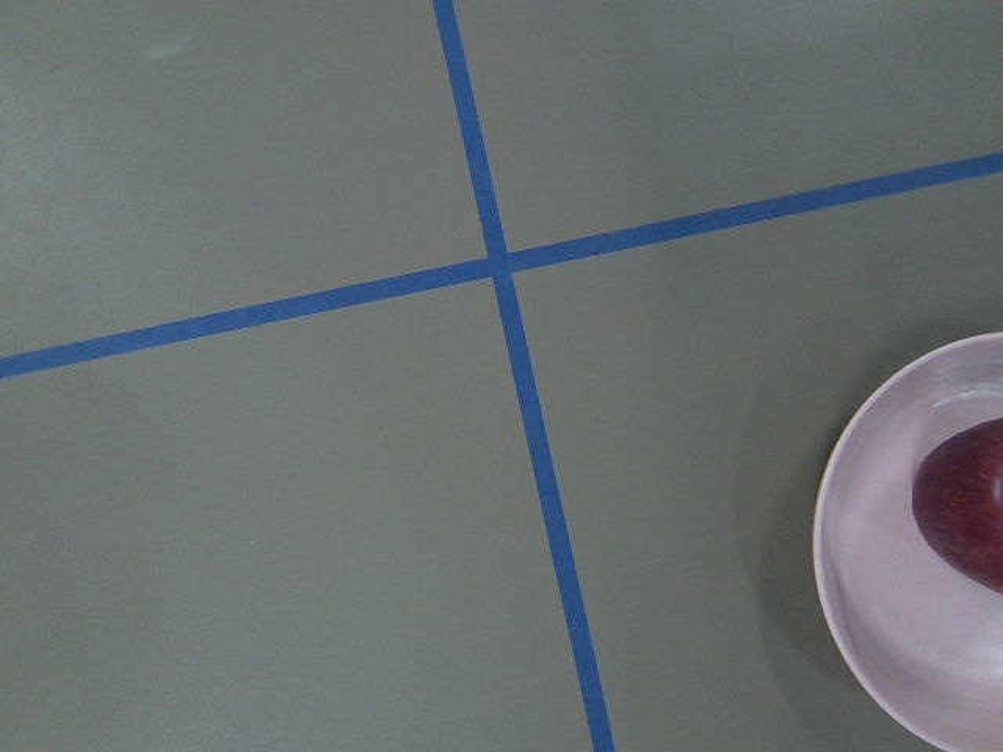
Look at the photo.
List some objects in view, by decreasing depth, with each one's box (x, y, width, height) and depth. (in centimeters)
- pink bowl: [813, 334, 190, 418], 34.7 cm
- dark red fruit: [912, 418, 91, 174], 30.6 cm

